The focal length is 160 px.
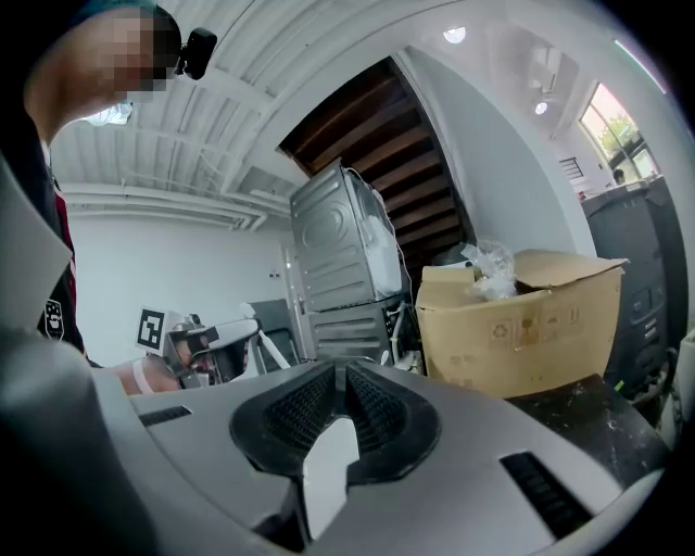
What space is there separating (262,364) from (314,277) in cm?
153.5

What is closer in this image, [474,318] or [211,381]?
[211,381]

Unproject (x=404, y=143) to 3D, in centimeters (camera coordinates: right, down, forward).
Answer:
(50.5, -119.4, 118.1)

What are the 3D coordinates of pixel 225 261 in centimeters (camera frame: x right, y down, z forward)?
(-158.4, -21.7, 183.6)

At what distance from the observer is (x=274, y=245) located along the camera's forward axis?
2471mm

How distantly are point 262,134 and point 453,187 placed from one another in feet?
6.048

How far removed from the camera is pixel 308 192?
0.962m

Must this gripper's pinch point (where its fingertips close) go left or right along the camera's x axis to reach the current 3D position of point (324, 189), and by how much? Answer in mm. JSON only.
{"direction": "left", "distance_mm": 132}

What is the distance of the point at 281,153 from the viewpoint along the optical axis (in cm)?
127.2

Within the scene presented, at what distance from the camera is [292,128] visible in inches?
41.33

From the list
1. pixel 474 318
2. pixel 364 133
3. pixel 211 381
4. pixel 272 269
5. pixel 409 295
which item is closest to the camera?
pixel 211 381

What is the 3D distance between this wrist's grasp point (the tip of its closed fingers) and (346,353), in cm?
81.1

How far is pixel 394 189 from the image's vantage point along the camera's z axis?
5.203ft

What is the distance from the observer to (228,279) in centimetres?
181.7

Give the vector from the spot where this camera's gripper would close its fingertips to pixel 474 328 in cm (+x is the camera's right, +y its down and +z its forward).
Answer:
(28.1, 5.7, 19.1)

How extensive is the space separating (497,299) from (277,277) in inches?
99.15

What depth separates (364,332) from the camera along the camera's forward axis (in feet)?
2.533

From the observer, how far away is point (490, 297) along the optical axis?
1.164 feet

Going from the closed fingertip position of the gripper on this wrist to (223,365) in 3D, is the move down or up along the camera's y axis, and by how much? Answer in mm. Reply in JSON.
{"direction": "down", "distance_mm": 97}

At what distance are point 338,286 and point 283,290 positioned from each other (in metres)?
1.837

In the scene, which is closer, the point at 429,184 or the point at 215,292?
the point at 429,184

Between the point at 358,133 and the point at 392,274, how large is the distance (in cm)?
132.4

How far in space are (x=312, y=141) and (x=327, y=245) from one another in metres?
1.177

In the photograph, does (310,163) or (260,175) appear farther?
(260,175)

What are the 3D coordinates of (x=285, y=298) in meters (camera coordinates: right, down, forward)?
(-0.949, 0.307, 2.387)

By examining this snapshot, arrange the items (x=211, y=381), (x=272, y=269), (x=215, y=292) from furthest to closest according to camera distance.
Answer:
(x=272, y=269) → (x=215, y=292) → (x=211, y=381)

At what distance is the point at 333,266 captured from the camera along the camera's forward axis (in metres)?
0.864
